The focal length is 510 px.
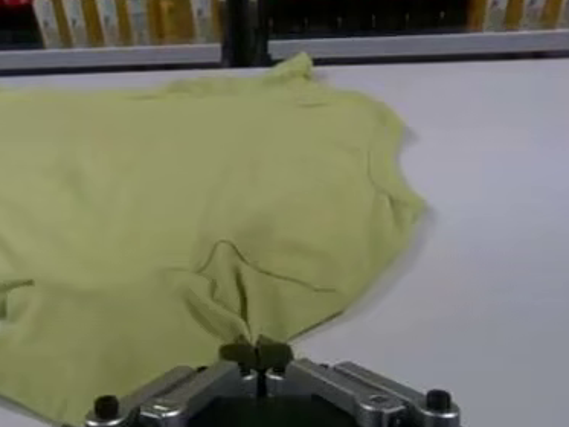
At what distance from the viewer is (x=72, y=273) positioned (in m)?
0.288

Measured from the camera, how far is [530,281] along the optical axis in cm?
28.8

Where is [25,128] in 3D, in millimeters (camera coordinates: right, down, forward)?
(-264, -86, 497)

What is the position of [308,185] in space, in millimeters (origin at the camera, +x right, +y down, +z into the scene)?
(17, -20, 380)

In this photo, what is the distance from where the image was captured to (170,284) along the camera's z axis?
0.268 meters

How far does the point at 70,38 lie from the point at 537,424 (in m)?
1.221

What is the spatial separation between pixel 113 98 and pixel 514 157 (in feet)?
1.369

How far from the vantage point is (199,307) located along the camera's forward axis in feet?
0.824

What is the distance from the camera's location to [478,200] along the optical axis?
1.203ft

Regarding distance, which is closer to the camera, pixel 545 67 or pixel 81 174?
pixel 81 174

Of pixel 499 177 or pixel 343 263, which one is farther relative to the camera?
pixel 499 177

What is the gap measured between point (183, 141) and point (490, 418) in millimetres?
344

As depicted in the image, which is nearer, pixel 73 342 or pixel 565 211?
pixel 73 342

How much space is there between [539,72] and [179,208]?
1.580 feet

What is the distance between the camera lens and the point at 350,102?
0.530 meters

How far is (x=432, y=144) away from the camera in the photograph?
453 millimetres

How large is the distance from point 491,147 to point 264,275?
26.9cm

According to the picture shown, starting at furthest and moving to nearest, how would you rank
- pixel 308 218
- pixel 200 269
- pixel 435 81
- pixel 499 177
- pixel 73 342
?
1. pixel 435 81
2. pixel 499 177
3. pixel 308 218
4. pixel 200 269
5. pixel 73 342

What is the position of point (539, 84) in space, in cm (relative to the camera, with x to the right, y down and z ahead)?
(27.6, -14.0, 58.3)

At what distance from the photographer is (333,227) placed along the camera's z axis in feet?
1.076

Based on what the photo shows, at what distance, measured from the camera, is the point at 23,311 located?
0.250 m

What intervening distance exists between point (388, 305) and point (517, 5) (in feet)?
3.457

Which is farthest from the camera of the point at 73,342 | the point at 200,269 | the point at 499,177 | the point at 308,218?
the point at 499,177
